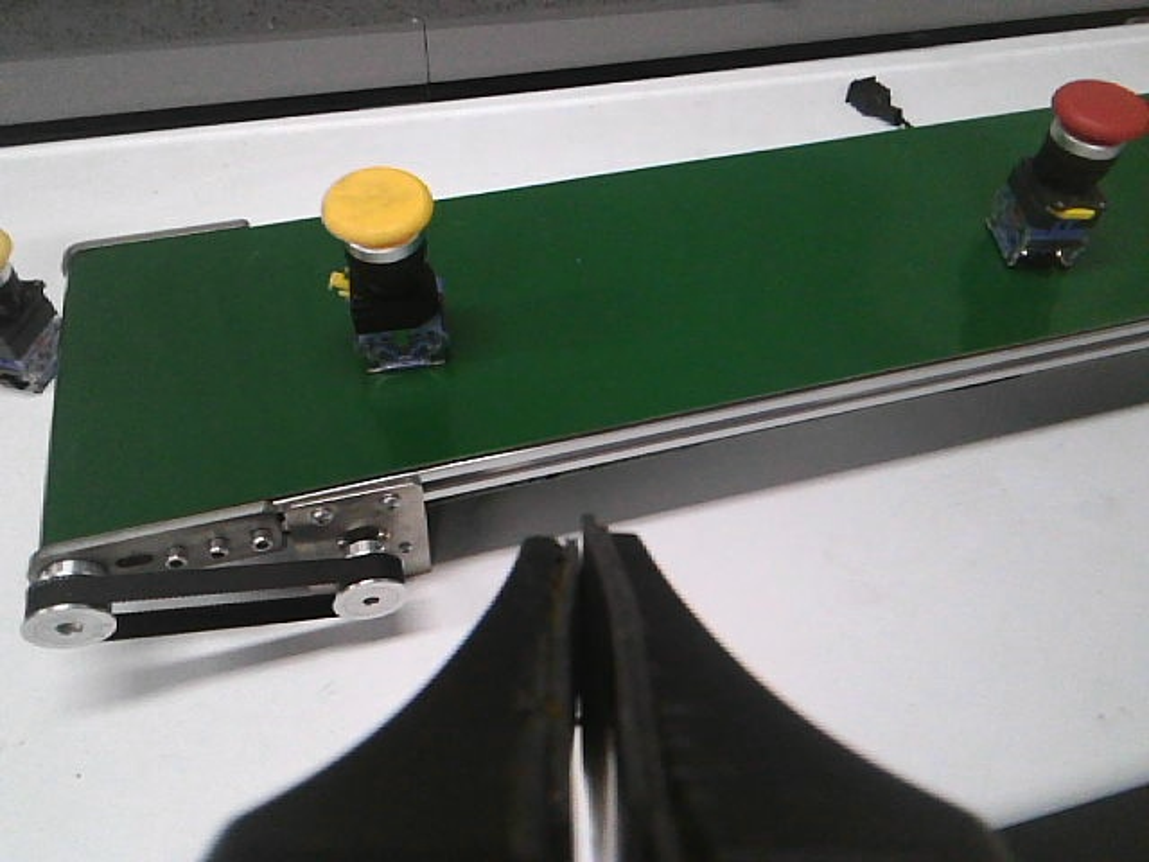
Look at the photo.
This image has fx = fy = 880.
Input: From the camera's spot, on which side of the red button at pixel x=1099, y=112 should I tell someone to look for the yellow button at pixel x=377, y=207, right or left?
Output: left
Input: If your gaze crosses the photo side to side and lands on the red button at pixel x=1099, y=112 earlier than the yellow button at pixel x=377, y=207, which edge is it heading toward, left or right?
Output: left
